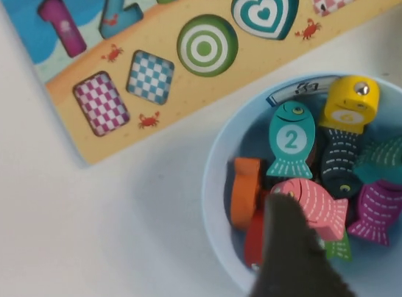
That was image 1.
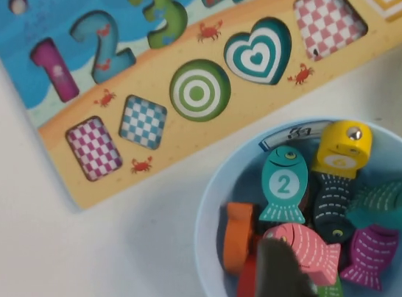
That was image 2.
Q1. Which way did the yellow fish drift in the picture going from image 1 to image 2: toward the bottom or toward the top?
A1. Toward the bottom

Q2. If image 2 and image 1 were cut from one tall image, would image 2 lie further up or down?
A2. Up

